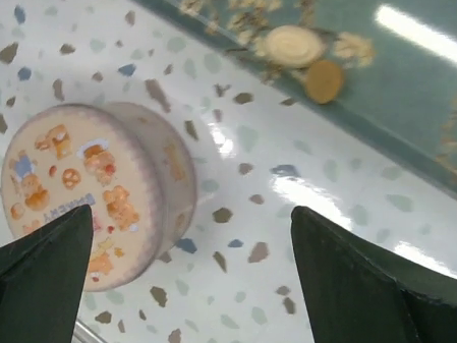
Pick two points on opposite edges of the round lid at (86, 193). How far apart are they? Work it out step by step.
Physical span ≈ 13.0 cm
Edges: (13, 138), (158, 248)
Span in pixels = √((158 − 13)² + (248 − 138)²) = 182 px
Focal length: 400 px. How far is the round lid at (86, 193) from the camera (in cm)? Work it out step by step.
Distance = focal length × physical span ÷ span in pixels = 400 × 13.0 ÷ 182 = 28.6 cm
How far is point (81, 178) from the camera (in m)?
0.267
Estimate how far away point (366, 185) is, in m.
0.266
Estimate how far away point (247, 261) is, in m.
0.309
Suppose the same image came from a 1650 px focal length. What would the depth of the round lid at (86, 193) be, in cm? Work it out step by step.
Distance = focal length × physical span ÷ span in pixels = 1650 × 13.0 ÷ 182 = 117.9 cm
